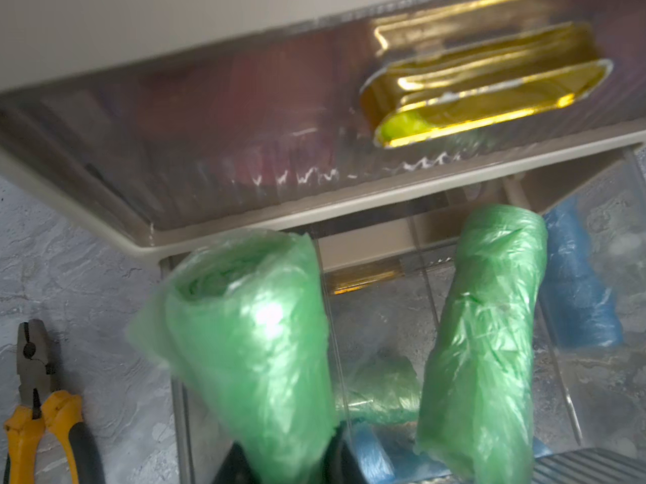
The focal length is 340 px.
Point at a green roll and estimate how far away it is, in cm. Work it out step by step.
Position in the image: (476, 426)
Edge pixels: (473, 477), (490, 205)
Size in the image = sqrt((490 - 473)**2 + (477 - 205)**2) = 273 px
Actual size ~ 10.7 cm
Depth = focal length * actual size / size in the image = 340 * 10.7 / 273 = 13.3 cm
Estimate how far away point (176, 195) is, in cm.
9.4
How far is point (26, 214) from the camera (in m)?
0.301
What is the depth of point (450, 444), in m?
0.133
